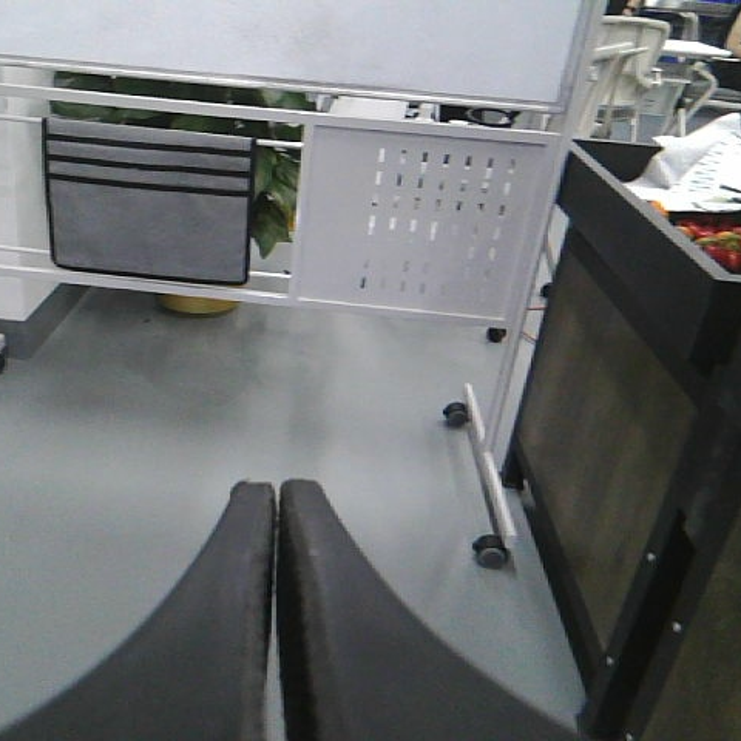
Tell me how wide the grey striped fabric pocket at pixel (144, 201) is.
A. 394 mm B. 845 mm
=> A. 394 mm
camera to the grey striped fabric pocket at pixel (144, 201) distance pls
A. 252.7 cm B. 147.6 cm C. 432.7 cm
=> B. 147.6 cm
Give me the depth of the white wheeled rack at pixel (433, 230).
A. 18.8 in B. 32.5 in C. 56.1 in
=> C. 56.1 in
